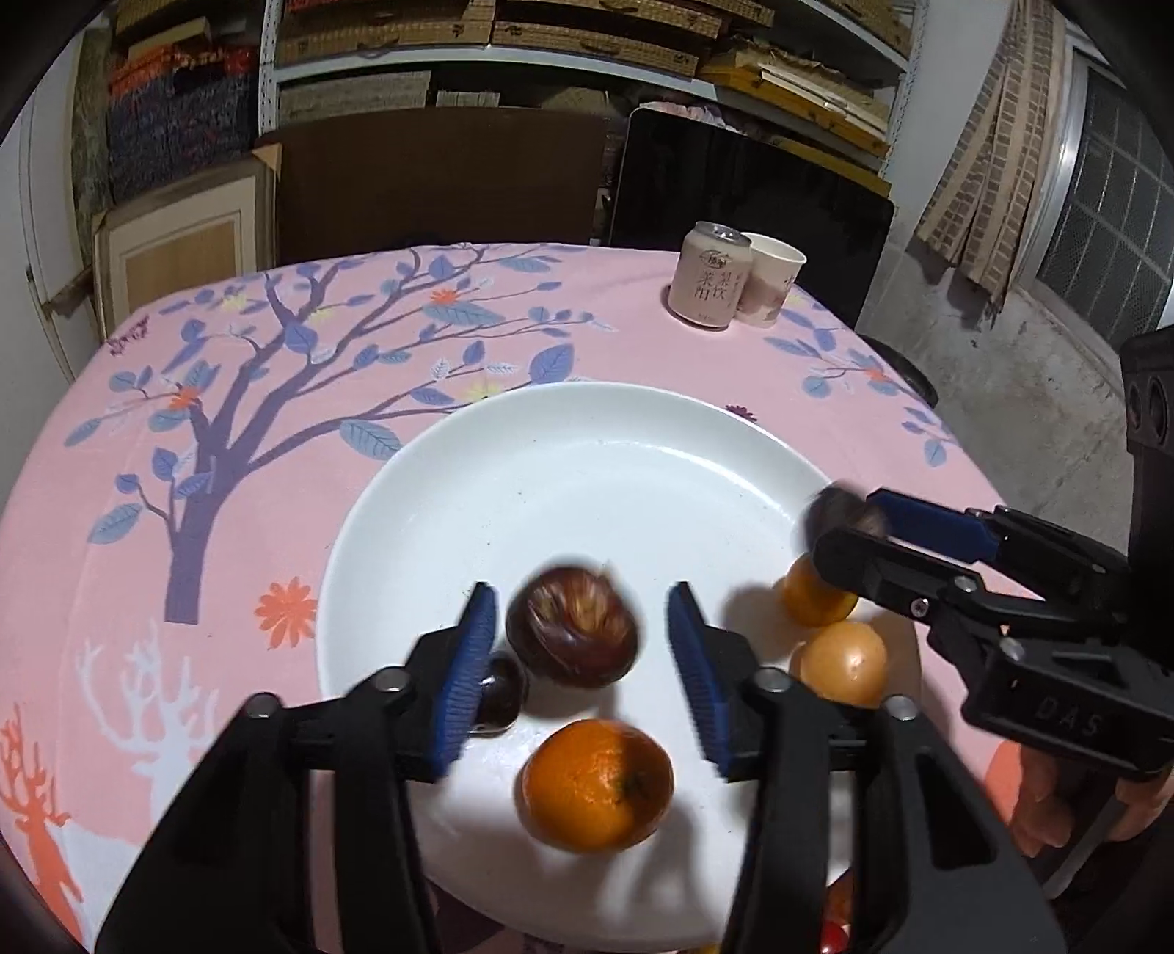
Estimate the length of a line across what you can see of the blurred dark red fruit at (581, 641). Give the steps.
True size ≈ 4.7 cm
Edge pixels: (532, 577), (613, 682)
Apparent size = √((613 - 532)² + (682 - 577)²) = 133 px
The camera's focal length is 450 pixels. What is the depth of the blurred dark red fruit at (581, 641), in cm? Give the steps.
Distance from the camera = focal length · true size / apparent size = 450 · 4.7 / 133 = 15.9 cm
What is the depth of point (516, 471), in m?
0.22
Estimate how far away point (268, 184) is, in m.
0.70
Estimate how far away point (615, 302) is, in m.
0.39
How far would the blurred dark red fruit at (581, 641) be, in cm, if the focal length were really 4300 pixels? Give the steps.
Distance from the camera = focal length · true size / apparent size = 4300 · 4.7 / 133 = 152.0 cm
